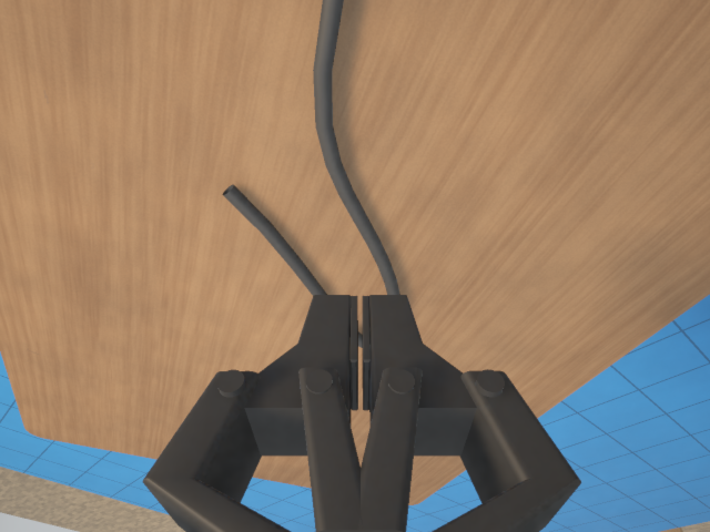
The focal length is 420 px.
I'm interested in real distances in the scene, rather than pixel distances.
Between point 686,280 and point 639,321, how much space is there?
0.034 metres

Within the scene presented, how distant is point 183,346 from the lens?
0.889ft

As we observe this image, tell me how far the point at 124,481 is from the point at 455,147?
0.462m

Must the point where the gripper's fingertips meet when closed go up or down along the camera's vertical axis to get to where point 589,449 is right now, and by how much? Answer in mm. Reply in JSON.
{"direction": "down", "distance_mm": 137}

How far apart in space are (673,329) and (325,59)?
0.797 feet

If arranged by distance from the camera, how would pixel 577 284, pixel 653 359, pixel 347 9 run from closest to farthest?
pixel 347 9, pixel 577 284, pixel 653 359

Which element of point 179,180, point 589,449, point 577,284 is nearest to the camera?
point 179,180

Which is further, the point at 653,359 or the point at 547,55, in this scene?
the point at 653,359

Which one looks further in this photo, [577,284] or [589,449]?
[589,449]

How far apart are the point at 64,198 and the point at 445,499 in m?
0.421

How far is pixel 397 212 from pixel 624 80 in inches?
3.87

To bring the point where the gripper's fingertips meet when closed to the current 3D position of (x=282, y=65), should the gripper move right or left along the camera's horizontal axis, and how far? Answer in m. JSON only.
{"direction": "left", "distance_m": 0.028}

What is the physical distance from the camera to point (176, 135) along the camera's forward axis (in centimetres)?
17.4

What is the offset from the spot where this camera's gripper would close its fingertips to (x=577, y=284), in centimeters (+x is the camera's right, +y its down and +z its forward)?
(11.6, -0.3, 12.4)

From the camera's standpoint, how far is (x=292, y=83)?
0.520 feet

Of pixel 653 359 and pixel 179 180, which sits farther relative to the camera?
pixel 653 359

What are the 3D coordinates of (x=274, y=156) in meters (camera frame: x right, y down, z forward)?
(-0.034, -0.046, 0.179)

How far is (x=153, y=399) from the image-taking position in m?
0.317

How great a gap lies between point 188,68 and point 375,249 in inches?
4.24

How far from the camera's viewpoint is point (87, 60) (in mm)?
156

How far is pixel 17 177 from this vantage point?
191 mm

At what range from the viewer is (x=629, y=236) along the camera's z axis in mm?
200

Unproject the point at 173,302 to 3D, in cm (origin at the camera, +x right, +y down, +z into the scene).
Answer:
(-10.5, 2.1, 24.3)

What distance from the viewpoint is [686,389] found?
0.929 feet

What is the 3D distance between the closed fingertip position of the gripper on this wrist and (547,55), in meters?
0.121

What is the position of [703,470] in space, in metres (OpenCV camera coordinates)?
(0.300, 0.176, 0.363)

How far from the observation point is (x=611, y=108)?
16.0 cm
